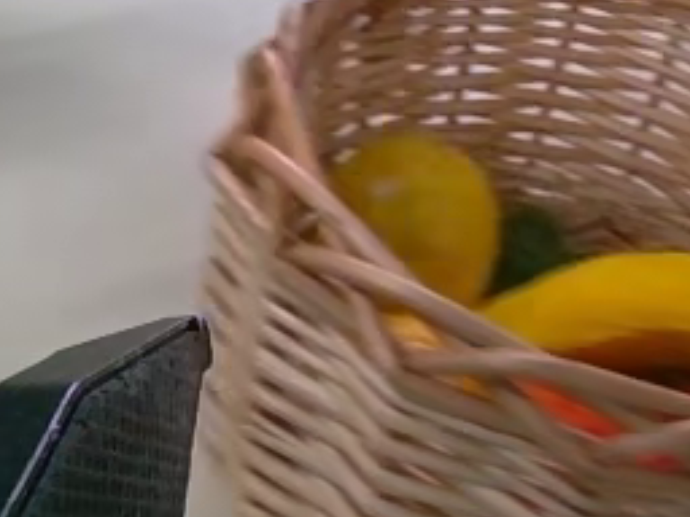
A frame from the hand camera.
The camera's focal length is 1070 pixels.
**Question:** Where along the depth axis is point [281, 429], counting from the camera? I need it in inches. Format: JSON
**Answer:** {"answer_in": 8.6}

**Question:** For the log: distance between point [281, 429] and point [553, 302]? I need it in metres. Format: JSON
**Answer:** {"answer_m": 0.080}

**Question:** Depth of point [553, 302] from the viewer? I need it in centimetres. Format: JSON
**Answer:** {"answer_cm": 26.0}

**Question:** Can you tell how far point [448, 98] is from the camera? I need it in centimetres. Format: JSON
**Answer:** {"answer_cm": 30.4}

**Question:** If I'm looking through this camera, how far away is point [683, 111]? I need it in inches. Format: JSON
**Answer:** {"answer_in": 12.1}

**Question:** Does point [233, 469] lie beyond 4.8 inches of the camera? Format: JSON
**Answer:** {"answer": true}

